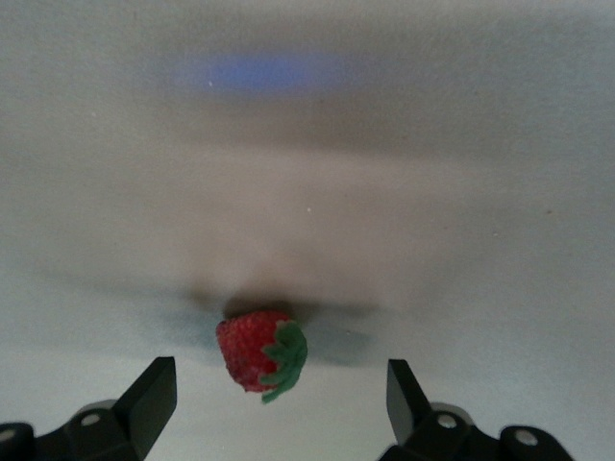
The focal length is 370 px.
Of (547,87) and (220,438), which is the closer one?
(547,87)

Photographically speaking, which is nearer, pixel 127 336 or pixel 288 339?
pixel 288 339

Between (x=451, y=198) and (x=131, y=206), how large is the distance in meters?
0.107

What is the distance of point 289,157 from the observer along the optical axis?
0.379ft

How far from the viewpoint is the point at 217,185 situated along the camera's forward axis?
0.398ft

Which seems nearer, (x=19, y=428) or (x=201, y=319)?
(x=19, y=428)

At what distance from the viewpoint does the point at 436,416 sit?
0.351 ft

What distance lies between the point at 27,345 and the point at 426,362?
7.04 inches

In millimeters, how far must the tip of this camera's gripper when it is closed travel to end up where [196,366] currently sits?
42

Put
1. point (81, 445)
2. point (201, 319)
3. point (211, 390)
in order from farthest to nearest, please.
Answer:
point (211, 390)
point (201, 319)
point (81, 445)

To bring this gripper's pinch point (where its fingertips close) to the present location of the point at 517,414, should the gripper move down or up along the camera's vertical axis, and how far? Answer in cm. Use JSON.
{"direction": "down", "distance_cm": 3.1}

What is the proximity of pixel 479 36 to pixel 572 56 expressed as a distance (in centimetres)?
2.6

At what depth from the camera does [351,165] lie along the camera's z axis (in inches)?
4.58

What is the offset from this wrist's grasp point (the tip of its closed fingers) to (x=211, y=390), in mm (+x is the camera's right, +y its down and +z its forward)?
(-37, 17, 16)

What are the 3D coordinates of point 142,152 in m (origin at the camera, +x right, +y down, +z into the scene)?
(-0.052, -0.025, 0.116)

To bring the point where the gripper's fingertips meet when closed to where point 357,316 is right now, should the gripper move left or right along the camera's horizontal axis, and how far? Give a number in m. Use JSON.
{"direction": "right", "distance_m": 0.030}

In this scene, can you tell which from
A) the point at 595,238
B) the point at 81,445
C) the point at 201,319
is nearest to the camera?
the point at 81,445

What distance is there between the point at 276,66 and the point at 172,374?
0.119m

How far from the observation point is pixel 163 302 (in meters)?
0.149

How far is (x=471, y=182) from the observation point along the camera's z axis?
11.8 centimetres

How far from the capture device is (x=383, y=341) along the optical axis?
0.158 m

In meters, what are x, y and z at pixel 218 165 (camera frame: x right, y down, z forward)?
(-0.029, -0.021, 0.118)

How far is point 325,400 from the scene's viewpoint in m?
0.182

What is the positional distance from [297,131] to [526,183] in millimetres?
75

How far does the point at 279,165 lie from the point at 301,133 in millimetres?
13

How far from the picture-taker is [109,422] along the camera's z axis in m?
0.103

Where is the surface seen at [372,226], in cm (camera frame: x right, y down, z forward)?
(2.1, -0.2, 12.8)
